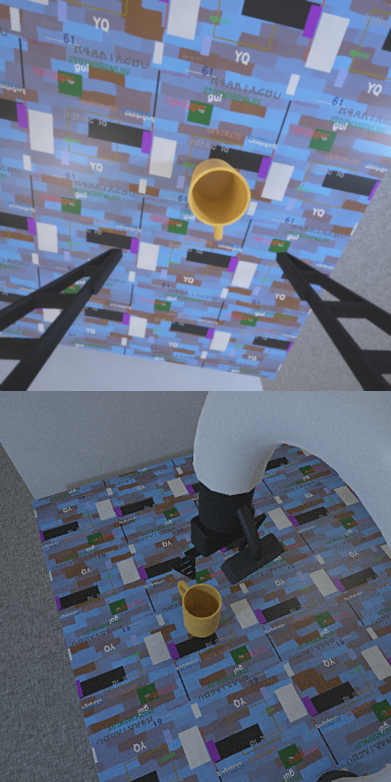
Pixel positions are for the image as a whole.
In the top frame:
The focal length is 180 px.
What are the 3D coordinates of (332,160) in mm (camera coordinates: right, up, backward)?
(203, 52, -262)

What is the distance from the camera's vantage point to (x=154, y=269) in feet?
1.08

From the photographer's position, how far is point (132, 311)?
1.185 feet

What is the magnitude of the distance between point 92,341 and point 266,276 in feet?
1.33

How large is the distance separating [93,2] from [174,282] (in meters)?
0.42

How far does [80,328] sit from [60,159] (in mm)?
359

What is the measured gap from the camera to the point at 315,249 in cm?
30.7

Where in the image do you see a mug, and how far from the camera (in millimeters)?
[218, 194], 278 millimeters

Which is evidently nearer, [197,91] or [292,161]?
[197,91]

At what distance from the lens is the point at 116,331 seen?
1.244 ft

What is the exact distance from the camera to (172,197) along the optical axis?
11.21 inches

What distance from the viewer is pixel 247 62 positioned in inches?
8.95

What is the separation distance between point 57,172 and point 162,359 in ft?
1.49

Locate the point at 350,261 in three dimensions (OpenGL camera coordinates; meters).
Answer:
(1.198, -0.511, -1.367)

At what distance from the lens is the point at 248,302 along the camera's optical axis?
347 millimetres

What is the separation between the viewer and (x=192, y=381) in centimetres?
45.3

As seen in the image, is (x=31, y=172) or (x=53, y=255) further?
(x=53, y=255)

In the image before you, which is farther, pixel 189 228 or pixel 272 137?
pixel 189 228
